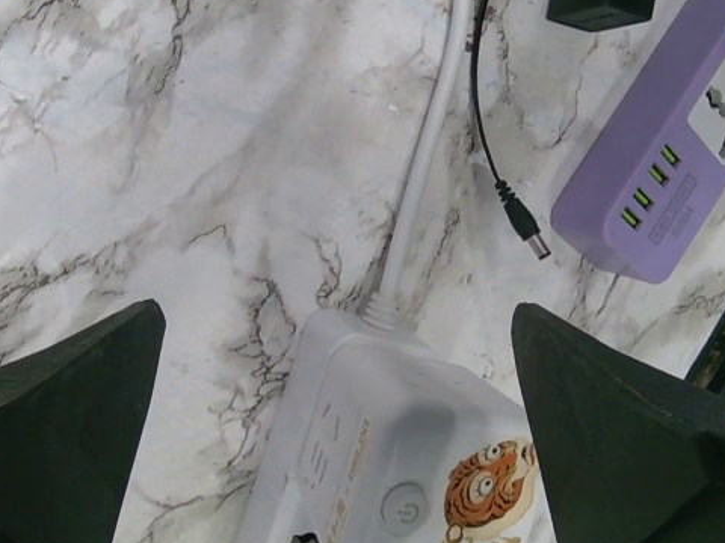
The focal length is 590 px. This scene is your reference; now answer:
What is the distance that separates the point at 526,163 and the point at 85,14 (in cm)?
17.8

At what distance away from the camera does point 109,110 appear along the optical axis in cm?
19.3

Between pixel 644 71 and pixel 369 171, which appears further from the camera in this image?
pixel 644 71

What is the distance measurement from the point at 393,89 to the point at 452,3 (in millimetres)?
41

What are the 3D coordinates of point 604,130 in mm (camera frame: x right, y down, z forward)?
(109, -63, 261)

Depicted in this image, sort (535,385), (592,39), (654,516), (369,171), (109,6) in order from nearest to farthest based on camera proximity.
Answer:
(654,516) → (535,385) → (109,6) → (369,171) → (592,39)

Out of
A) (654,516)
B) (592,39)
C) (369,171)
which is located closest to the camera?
(654,516)

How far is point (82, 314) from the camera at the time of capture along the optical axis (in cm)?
20.4

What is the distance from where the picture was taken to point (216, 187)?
211mm

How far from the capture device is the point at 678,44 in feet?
0.83

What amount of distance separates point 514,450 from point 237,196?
0.13 meters

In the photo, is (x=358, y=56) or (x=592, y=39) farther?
(x=592, y=39)

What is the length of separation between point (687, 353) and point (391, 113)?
0.21m

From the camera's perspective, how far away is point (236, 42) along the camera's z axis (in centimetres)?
20.2

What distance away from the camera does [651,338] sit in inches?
11.89

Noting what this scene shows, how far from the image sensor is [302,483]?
197 millimetres

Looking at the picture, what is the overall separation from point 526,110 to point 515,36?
0.03m

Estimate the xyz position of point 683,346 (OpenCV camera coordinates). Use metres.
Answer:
(0.169, 0.039, 0.312)

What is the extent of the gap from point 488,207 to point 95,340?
0.581 ft

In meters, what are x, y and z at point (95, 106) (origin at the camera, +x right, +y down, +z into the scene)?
(-0.088, -0.054, 0.191)

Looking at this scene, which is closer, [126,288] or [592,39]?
[126,288]

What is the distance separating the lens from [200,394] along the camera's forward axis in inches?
8.87

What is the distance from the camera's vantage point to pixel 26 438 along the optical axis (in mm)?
90
